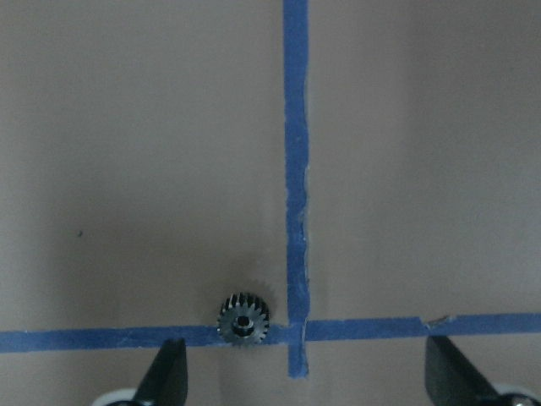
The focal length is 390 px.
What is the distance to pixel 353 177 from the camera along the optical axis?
0.544ft

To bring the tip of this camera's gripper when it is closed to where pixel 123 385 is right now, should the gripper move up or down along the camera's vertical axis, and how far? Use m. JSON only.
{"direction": "down", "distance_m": 0.025}

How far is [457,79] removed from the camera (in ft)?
0.525

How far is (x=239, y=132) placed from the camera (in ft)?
0.530

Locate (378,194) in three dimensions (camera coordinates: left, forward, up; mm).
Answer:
(-45, 167, 4)

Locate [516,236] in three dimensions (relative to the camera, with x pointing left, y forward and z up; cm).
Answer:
(-10.7, 17.2, -1.4)

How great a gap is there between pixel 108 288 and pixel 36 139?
0.069m

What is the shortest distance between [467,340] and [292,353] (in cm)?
8.1

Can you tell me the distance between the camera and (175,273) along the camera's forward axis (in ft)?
0.561

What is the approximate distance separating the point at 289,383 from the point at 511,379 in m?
0.105

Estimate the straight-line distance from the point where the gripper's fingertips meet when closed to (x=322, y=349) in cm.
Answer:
2.3

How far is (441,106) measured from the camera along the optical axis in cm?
16.2

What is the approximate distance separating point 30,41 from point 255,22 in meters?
0.089

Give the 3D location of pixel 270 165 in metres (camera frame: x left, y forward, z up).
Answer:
(0.001, 0.164, 0.016)

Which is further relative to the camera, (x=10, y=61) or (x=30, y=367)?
(x=30, y=367)

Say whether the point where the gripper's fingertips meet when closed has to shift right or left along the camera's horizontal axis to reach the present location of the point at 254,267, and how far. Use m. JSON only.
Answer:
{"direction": "left", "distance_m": 0.020}

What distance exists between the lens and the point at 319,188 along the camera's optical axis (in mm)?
166

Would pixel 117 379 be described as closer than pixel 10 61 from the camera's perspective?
No

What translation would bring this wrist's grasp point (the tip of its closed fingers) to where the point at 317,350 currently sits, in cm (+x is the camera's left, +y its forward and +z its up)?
(-0.8, 1.8, -0.9)

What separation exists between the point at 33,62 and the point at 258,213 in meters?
0.108

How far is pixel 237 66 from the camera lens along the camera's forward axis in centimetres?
15.7

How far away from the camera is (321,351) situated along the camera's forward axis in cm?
17.9

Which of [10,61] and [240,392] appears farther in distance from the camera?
[240,392]

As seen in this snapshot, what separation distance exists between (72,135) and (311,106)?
9.9 centimetres

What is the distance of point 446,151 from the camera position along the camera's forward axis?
0.541ft
